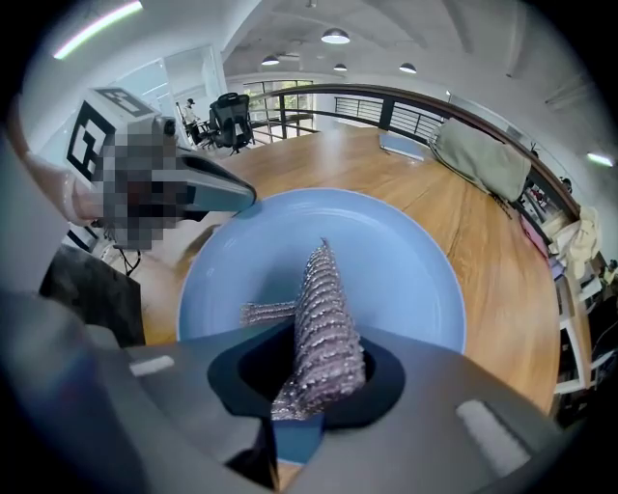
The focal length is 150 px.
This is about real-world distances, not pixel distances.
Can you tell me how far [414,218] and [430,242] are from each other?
86 millimetres

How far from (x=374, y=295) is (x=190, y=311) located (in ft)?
0.55

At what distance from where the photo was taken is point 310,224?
0.572ft

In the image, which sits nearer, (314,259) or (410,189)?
(314,259)

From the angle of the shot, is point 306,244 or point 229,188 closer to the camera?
point 229,188

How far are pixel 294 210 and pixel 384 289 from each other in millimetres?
136

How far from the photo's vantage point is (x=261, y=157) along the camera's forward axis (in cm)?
33.0

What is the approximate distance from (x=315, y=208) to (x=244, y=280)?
4.61 inches

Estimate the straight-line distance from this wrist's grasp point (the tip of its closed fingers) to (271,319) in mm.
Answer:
27

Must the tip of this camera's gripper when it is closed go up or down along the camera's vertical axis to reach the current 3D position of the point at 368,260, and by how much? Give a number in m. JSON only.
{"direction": "up", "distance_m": 0.039}

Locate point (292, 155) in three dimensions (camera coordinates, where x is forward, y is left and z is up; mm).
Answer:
(327, 44, 227)

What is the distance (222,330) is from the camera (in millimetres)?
114

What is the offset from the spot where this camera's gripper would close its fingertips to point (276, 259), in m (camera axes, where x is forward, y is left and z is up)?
(0.044, 0.028, 0.040)

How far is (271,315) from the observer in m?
0.11

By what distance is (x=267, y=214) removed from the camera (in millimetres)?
168

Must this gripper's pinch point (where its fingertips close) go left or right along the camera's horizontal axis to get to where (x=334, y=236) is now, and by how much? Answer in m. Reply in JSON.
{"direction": "right", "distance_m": 0.036}

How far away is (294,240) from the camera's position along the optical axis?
16.4 centimetres

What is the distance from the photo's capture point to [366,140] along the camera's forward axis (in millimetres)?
427

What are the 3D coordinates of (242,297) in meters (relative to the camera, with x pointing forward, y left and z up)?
(0.125, 0.062, -0.047)

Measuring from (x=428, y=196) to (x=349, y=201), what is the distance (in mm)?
203

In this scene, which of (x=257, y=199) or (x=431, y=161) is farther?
(x=431, y=161)

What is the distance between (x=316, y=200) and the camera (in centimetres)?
17.8

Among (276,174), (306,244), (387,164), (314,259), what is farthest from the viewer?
(387,164)

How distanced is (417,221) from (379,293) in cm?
14.5

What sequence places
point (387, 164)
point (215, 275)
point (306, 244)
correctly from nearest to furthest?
point (215, 275), point (306, 244), point (387, 164)

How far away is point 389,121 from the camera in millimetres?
628

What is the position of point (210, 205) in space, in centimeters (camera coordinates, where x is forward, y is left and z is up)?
(11.8, 9.3, 3.9)
